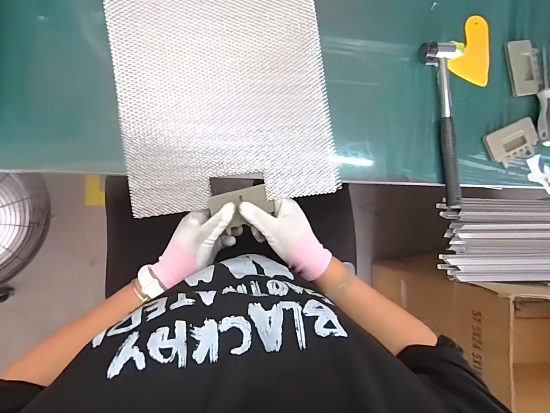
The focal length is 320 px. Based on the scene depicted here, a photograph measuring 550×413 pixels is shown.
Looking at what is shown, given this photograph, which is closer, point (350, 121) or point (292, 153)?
point (292, 153)

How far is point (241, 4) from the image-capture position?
1.426 feet

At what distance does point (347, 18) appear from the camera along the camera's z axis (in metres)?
0.89

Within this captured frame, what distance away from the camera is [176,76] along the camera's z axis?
1.403 feet

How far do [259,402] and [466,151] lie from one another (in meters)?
0.67

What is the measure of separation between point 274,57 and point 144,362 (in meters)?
0.39

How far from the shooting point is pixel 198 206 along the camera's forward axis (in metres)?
0.43

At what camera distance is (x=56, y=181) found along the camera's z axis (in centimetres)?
102.1

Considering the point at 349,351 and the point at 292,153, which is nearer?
the point at 349,351

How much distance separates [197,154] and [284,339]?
26.1 centimetres

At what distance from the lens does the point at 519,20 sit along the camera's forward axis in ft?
1.95

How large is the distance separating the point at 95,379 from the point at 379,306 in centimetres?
33.0

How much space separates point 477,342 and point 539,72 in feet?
1.58

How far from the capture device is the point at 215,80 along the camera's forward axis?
1.426 feet

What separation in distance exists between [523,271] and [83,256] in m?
1.26

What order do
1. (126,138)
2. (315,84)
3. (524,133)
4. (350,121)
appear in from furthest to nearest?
(350,121) > (524,133) > (315,84) > (126,138)

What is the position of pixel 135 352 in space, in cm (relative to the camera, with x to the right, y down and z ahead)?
(-11.1, 11.6, 25.5)

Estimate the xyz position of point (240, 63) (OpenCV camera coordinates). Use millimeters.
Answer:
(-48, -195, 438)

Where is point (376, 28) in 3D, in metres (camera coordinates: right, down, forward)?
(0.273, -0.481, 0.868)

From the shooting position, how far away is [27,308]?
1050mm

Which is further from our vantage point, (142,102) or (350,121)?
(350,121)

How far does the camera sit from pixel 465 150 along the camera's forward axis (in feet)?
2.27

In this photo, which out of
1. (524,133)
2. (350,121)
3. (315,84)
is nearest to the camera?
(315,84)
